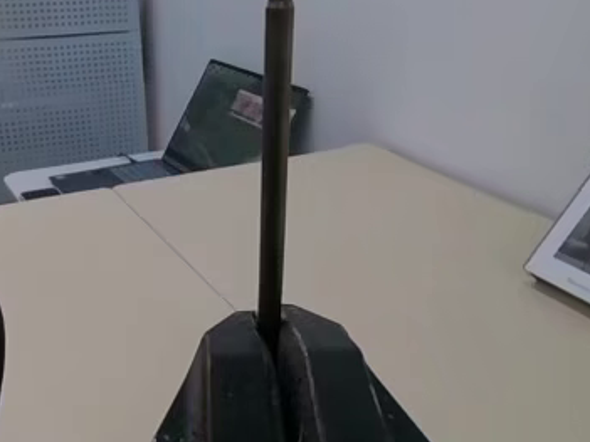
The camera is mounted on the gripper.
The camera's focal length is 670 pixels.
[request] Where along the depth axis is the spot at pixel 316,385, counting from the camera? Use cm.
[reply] 7.3 centimetres
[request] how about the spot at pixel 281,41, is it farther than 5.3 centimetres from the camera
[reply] Yep
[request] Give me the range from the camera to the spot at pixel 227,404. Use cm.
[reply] 7.1 centimetres
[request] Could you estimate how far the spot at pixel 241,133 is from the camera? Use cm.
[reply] 129.6 centimetres
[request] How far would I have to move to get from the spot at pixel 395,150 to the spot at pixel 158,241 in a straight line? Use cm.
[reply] 46.1 centimetres
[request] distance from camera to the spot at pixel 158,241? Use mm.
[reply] 697 millimetres
